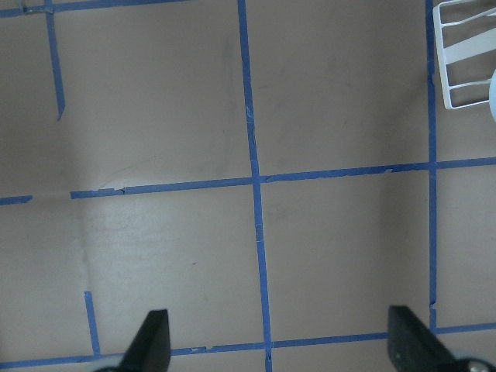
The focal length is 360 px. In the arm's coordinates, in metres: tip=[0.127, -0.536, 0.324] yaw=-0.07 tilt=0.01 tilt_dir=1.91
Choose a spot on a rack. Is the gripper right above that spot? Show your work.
Rack: pixel (466, 54)
Spot straight below the gripper: (260, 209)
Offset right in the image ≈ 0.236 m
Offset up in the image ≈ 0.184 m
Image right, in the arm's axes = (cos(yaw), sin(yaw)) = (cos(-0.07), sin(-0.07)) = (0.998, -0.070)
Image up, in the arm's axes = (-sin(yaw), cos(yaw)) = (0.070, 0.998)
Move = offset right × image right + offset up × image up = 0.236 × (0.998, -0.070) + 0.184 × (0.070, 0.998) = (0.248, 0.167) m
Goal = tip + move = (0.127, -0.536) + (0.248, 0.167) = (0.375, -0.369) m
Distance to move = √(0.248² + 0.167²) = 0.299 m
Lined up (within 0.02 m)? 0.299 ≥ 0.02, so no
